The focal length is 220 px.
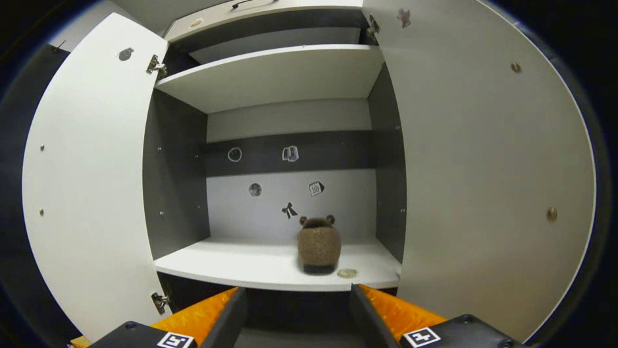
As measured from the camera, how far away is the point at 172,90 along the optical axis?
39.2cm

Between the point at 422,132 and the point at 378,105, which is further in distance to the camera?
the point at 378,105

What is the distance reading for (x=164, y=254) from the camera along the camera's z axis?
34.6 centimetres

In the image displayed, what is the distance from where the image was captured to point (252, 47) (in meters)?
0.490

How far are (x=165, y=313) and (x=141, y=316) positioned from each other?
0.073m

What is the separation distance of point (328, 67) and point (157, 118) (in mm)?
397

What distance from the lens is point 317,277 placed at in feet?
0.958

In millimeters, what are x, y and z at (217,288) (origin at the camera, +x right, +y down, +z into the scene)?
(-278, 390, 504)

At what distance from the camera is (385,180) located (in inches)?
17.72

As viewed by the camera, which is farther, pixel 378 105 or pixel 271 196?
pixel 271 196

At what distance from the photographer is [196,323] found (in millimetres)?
71

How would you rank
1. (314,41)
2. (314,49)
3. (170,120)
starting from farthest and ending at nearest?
(314,41) → (170,120) → (314,49)

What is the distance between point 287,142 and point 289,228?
0.269 meters

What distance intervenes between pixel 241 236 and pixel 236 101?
0.443 meters

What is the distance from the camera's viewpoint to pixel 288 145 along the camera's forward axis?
571 mm

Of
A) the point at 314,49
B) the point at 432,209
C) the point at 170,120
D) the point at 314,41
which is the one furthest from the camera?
the point at 314,41

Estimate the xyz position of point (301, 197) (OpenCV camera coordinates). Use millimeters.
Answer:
(-21, 71, 555)

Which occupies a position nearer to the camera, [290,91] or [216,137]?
[290,91]

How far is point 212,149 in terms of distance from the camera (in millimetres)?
585

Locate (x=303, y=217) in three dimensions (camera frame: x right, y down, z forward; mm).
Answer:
(-13, 133, 550)

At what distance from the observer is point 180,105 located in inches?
17.93

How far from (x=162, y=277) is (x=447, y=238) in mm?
494

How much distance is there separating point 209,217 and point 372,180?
1.600 ft
